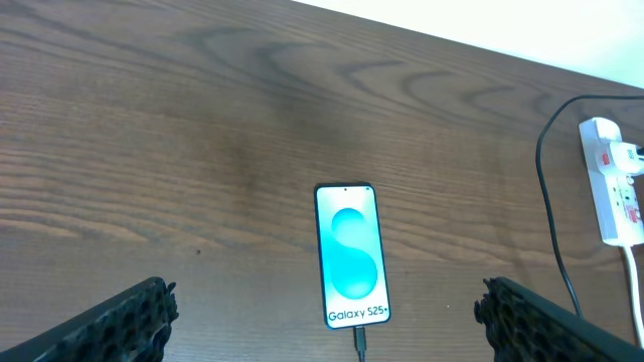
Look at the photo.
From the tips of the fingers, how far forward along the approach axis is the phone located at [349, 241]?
23.5 centimeters.

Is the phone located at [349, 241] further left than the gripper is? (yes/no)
No.

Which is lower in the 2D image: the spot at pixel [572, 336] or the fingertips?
The spot at pixel [572, 336].

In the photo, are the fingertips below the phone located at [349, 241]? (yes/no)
Yes.

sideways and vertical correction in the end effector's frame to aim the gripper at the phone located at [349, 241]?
2.9 centimeters right, then 15.4 centimeters down.

